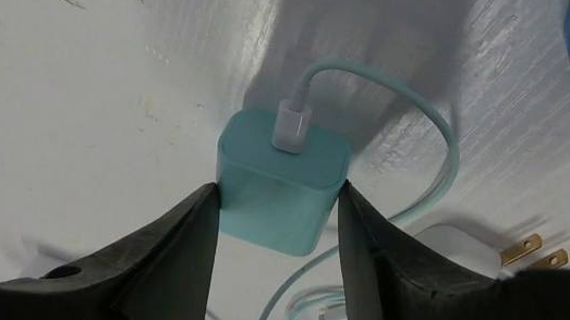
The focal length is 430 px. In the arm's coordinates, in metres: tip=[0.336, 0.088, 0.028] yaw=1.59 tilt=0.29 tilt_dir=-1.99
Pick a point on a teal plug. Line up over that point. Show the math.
Teal plug: at (278, 193)
Going straight down, the gripper lands at: (277, 195)
Offset right in the image ≈ 0.004 m
Offset up in the image ≈ 0.014 m
Image right, in the arm's axes = (cos(yaw), sin(yaw)) = (cos(1.59), sin(1.59)) = (-0.019, 1.000)
Image up, in the arm's axes = (-sin(yaw), cos(yaw)) = (-1.000, -0.019)
Move = offset right × image right + offset up × image up = 0.004 × (-0.019, 1.000) + 0.014 × (-1.000, -0.019) = (-0.014, 0.004) m
New position = tip + move = (0.336, 0.088) + (-0.014, 0.004) = (0.322, 0.092) m
Length of the move = √((-0.014)² + 0.004²) = 0.015 m
Lined up to begin with (within 0.02 m)? 0.015 < 0.02, so yes
